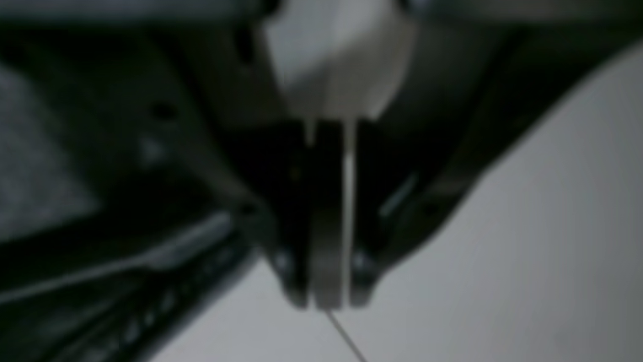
Q1. how far away is the spot at pixel <468, 279> from the camera in this shot
[m]
A1. 0.172 metres, roughly.

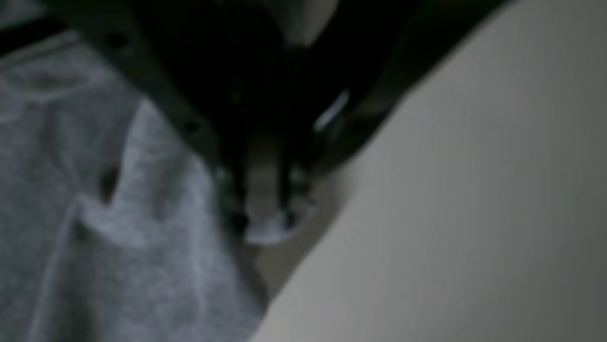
Q2. how far away is the spot at pixel <580, 100> from the camera in this shot
[m]
A2. 0.157 metres, roughly.

